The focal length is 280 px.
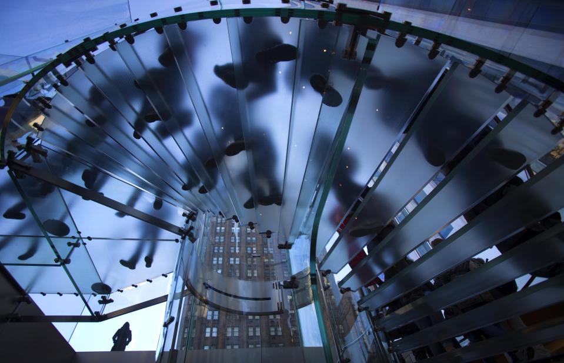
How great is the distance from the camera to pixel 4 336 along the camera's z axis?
120 inches

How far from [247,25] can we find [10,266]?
12.0 ft

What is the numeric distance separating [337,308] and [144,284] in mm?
3092

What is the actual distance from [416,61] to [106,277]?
4.59m

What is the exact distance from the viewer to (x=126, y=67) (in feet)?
7.51

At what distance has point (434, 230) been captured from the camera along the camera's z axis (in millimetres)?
2350

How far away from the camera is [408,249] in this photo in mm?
2648

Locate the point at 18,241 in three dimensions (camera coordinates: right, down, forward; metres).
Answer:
(-2.87, 0.65, 3.03)

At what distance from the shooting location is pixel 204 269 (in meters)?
3.42

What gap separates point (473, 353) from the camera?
238 centimetres

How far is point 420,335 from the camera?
2.84 m

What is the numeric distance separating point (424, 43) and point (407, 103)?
1.55 feet

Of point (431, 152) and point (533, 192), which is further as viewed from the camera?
point (431, 152)

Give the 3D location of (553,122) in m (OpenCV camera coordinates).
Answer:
(1.38, -0.30, 1.41)

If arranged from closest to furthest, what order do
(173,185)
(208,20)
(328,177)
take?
(208,20) → (328,177) → (173,185)

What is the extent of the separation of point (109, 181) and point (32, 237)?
955 millimetres

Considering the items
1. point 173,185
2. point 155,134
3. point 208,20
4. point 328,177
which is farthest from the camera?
point 173,185

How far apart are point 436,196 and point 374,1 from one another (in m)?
2.02

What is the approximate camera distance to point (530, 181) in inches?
63.7

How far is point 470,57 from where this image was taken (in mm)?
1462

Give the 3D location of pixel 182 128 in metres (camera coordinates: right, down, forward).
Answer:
(-0.99, -0.52, 2.74)

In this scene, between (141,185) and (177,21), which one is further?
(141,185)

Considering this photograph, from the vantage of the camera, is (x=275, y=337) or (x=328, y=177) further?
(x=275, y=337)
